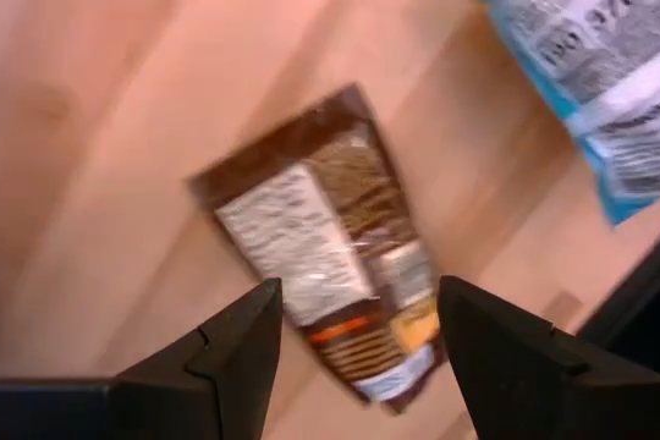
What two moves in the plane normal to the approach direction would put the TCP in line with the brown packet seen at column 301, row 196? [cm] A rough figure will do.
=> left 2 centimetres and up 1 centimetre
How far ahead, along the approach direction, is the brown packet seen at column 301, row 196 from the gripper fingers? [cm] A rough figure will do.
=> approx. 6 centimetres
